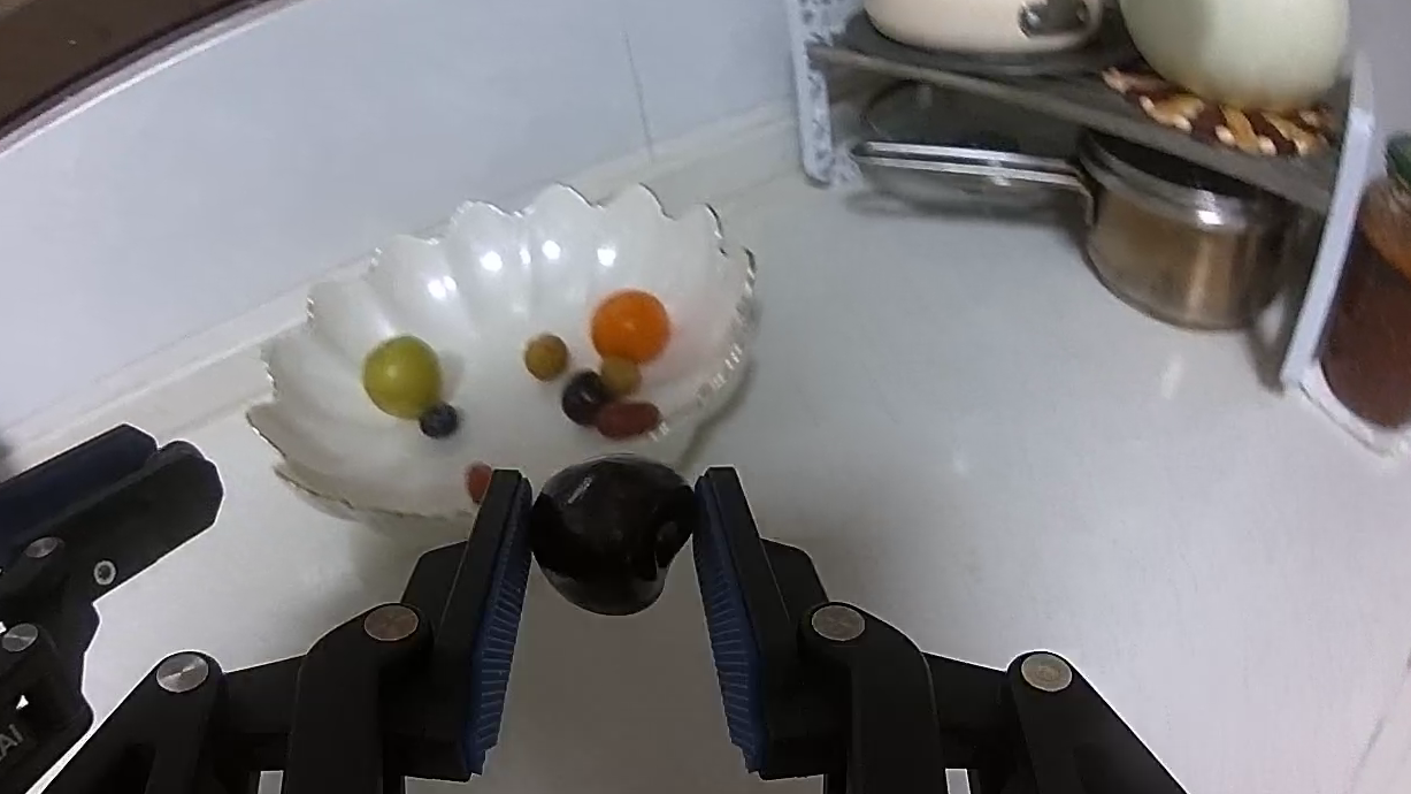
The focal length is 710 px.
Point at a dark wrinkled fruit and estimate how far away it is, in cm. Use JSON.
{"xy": [611, 521], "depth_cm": 10.9}
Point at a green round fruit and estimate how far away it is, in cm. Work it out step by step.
Position in the image: (400, 376)
Endpoints: (375, 349), (431, 405)
Apparent size = √((431 - 375)² + (405 - 349)²) = 79 px
Actual size ≈ 4.6 cm
Depth = focal length · actual size / apparent size = 710 · 4.6 / 79 = 41.3 cm
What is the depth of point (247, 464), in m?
0.418
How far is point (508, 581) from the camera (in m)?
0.095
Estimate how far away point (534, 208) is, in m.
0.490
